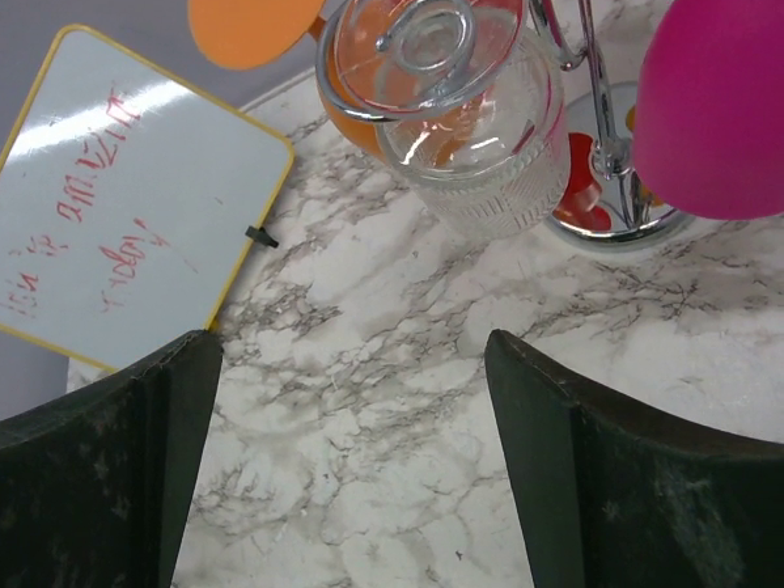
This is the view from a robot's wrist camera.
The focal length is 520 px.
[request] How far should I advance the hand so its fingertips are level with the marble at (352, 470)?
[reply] Something like 10.1 cm.
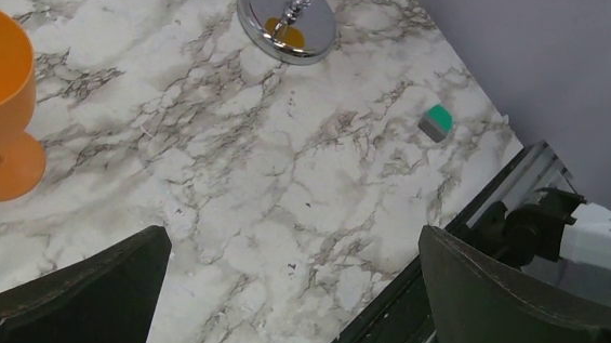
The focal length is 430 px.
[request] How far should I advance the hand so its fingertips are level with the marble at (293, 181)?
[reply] Something like 25.3 cm.
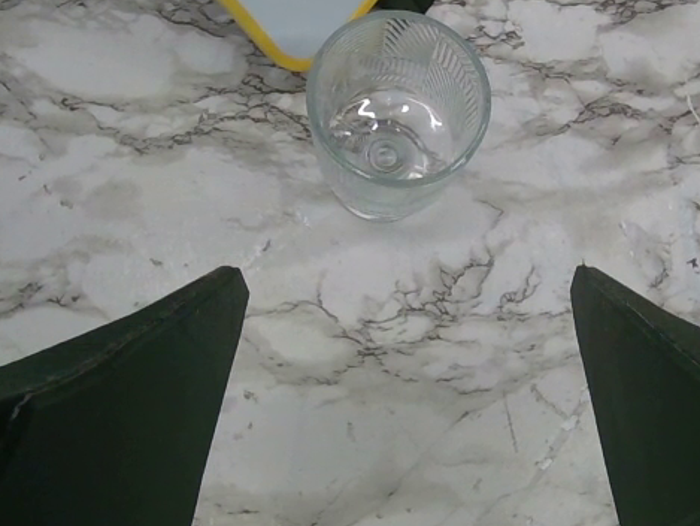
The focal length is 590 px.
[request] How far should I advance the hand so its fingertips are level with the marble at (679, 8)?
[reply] Something like 25.4 cm.
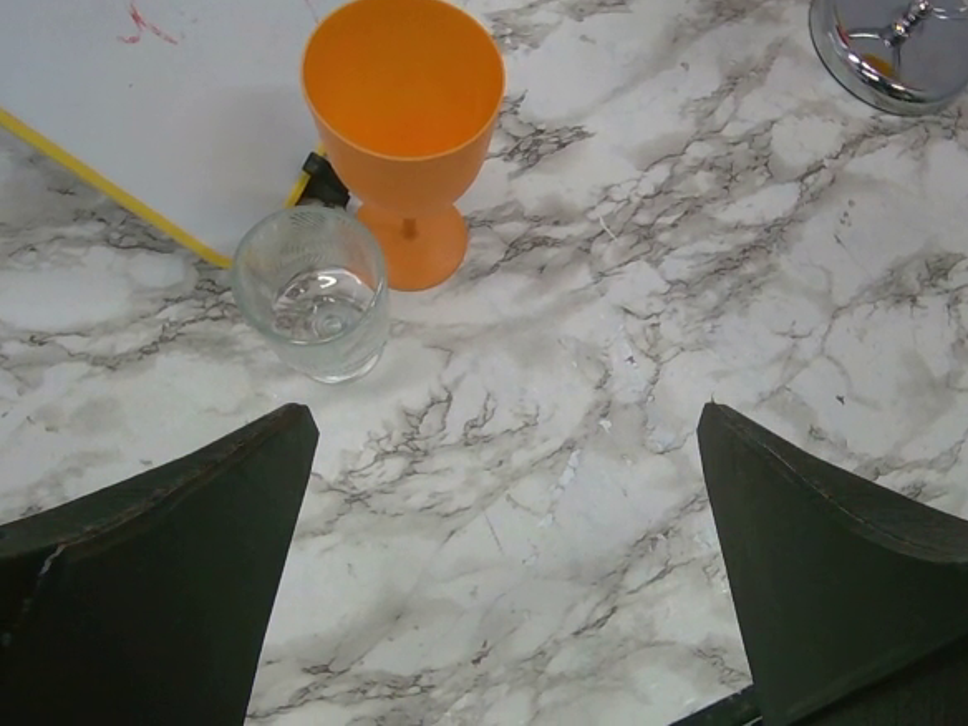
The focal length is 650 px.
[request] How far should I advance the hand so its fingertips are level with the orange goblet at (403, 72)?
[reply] Something like 21.8 cm.
